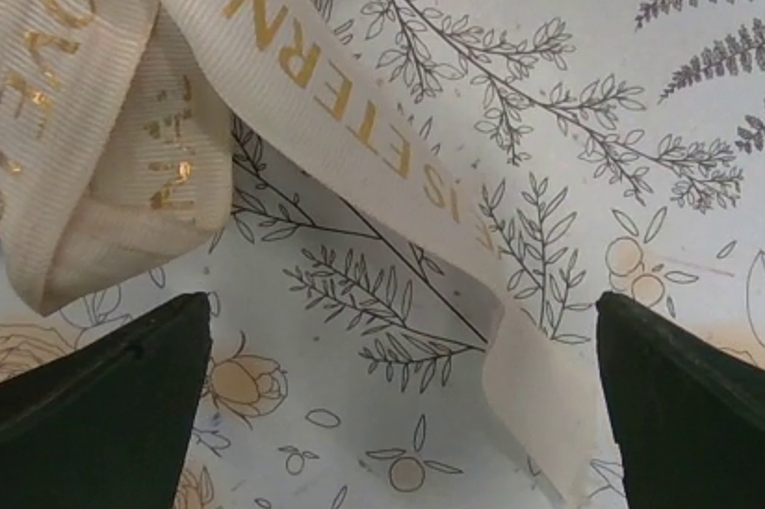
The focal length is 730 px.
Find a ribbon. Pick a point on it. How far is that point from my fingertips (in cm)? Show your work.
Where the fingertips would meet: at (400, 310), depth ≈ 14.9 cm
Ribbon: at (149, 13), depth ≈ 11.2 cm
Ahead = object depth − fingertip depth = 11.2 − 14.9 = -3.7 cm
Right of the fingertips ≈ -3.8 cm
Down from the fingertips ≈ -5.0 cm
Total distance = √(ahead² + right² + down²) = √((-3.7)² + (-3.8)² + (-5.0)²) = 7.3 cm
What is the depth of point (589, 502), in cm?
18.5
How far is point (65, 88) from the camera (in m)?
0.111
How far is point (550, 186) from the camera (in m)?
0.176
